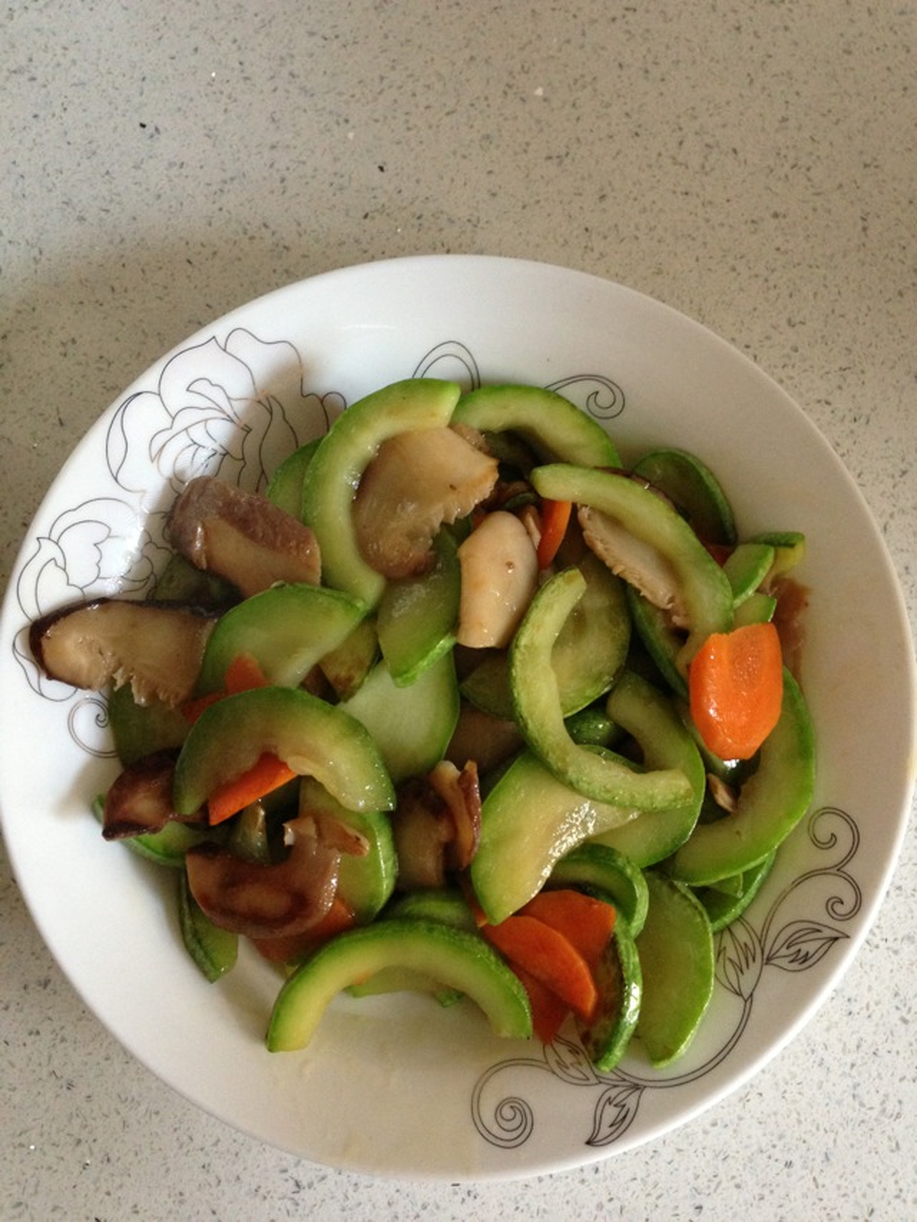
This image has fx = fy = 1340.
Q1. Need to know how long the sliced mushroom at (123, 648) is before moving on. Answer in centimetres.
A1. 4.2cm

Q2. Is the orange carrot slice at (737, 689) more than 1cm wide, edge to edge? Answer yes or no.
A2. yes

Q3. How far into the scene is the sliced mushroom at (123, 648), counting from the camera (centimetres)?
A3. 32.4cm

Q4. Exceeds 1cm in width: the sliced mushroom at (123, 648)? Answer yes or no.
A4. yes

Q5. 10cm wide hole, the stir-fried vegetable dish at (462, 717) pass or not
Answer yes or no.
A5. no

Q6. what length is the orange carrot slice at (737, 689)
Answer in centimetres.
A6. 3.3cm

